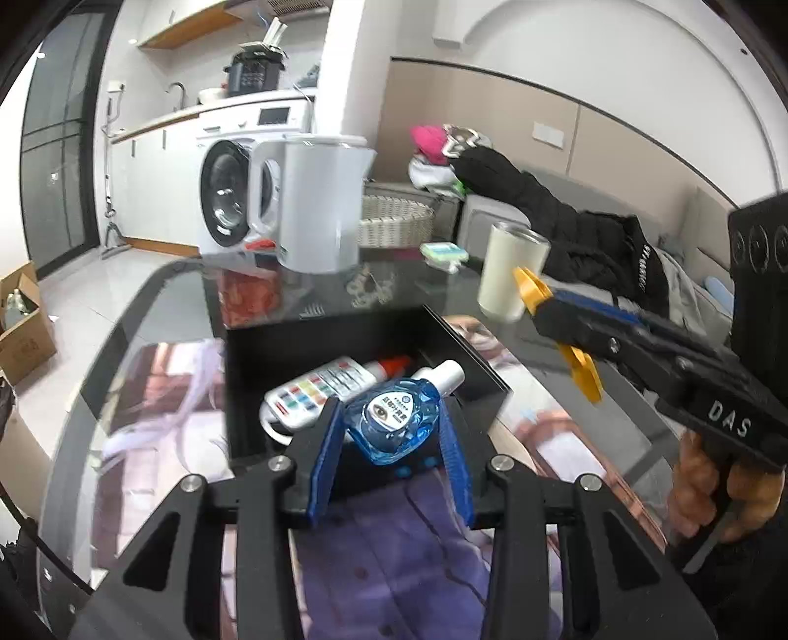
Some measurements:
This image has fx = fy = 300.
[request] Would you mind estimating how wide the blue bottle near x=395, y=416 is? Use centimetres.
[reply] 2.7
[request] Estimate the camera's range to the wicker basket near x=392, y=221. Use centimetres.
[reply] 90.7
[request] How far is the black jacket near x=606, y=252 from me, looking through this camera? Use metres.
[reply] 0.951
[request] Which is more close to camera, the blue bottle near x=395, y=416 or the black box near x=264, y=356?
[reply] blue bottle
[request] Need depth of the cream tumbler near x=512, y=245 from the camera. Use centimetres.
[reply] 35.5
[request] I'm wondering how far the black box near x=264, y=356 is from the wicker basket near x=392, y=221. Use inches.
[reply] 30.4
